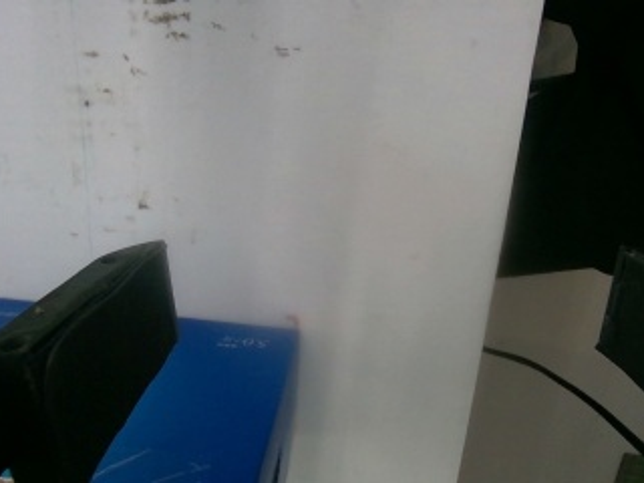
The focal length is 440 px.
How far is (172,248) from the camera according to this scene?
1.061 feet

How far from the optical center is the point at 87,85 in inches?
11.74

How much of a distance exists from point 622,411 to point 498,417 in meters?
0.311

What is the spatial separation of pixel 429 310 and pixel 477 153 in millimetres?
118

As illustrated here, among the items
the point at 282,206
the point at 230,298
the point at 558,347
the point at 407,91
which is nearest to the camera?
the point at 407,91

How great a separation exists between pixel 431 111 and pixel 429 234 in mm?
84

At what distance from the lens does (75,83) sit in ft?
0.980

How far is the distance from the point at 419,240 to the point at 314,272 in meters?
0.079

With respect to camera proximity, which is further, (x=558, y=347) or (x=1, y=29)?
(x=558, y=347)

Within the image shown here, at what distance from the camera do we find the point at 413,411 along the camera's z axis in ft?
1.125

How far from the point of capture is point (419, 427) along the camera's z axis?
346 mm

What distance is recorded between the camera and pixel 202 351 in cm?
29.0

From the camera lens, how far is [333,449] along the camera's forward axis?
35.8cm

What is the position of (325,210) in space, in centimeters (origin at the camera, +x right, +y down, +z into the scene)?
(0.3, -2.2, 30.8)

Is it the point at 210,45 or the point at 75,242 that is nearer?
the point at 210,45

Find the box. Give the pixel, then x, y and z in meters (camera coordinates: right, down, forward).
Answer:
[210, 401], at (-0.060, 0.087, 0.240)

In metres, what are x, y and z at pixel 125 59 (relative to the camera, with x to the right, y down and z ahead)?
(-0.128, -0.120, 0.292)

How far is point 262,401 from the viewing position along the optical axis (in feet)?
0.801
